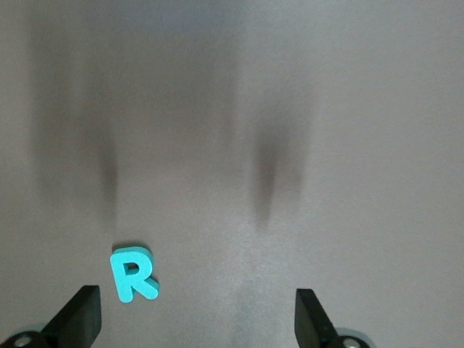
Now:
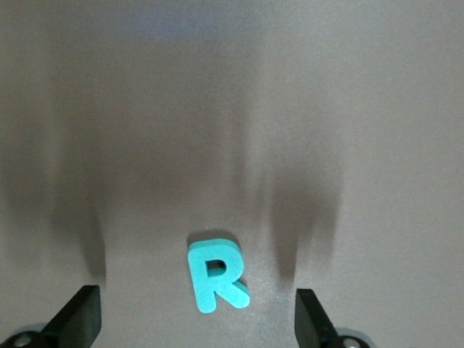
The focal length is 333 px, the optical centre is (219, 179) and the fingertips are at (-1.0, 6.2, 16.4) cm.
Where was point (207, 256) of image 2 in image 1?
[125, 259]
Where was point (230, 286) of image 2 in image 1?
[142, 282]
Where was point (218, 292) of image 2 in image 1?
[134, 287]
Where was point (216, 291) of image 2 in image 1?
[133, 286]
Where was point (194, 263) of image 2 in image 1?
[115, 265]
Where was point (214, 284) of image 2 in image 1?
[130, 280]
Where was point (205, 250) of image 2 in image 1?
[123, 255]
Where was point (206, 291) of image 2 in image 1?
[125, 286]
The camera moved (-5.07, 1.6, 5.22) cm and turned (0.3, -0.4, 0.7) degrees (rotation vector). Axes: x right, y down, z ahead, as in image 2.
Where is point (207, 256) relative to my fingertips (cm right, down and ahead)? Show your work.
Same point in image 1: (125, 259)
Lens distortion: small
Corrected for the turn = (125, 259) rotated by (-0.3, 0.4, -0.7) degrees = (128, 262)
Disparity in x = 128 − 207 = -79 px
Pixels from centre = 128 − 219 = -91 px
Depth = (focal length × move right − pixels from centre × move ahead) ÷ disparity = (333 × (-5.07) − (-91) × 5.22) ÷ (-79) = (-1688.31 − (-475.02)) ÷ (-79) = -1213.29 ÷ (-79) = 15.4 cm
Right of the camera = (x − centre x) × depth ÷ focal length = (207 − 219) × 15.4 ÷ 333 = -0.6 cm
Down from the camera = (y − centre y) × depth ÷ focal length = (256 − 179) × 15.4 ÷ 333 = 3.6 cm
From the fingertips = (right, down, depth) − fingertips = (-0.6, 3.6, 15.4) − (-1.0, 6.2, 16.4) = (0.4, -2.6, -1.0) cm
Would closing now pinch that exact spot? no
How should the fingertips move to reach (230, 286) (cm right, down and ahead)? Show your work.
Same point in image 1: (142, 282)
Lens distortion: small
Corrected for the turn = (142, 282) rotated by (-0.3, 0.4, -0.7) degrees = (146, 285)
Disparity in x = 146 − 230 = -84 px
Pixels from centre = 146 − 219 = -73 px
Depth = (focal length × move right − pixels from centre × move ahead) ÷ disparity = (333 × (-5.07) − (-73) × 5.22) ÷ (-84) = (-1688.31 − (-381.06)) ÷ (-84) = -1307.25 ÷ (-84) = 15.6 cm
Right of the camera = (x − centre x) × depth ÷ focal length = (230 − 219) × 15.6 ÷ 333 = 0.5 cm
Down from the camera = (y − centre y) × depth ÷ focal length = (286 − 179) × 15.6 ÷ 333 = 5.0 cm
From the fingertips = (right, down, depth) − fingertips = (0.5, 5.0, 15.6) − (-1.0, 6.2, 16.4) = (1.5, -1.2, -0.8) cm
Would closing now pinch that exact spot? maybe
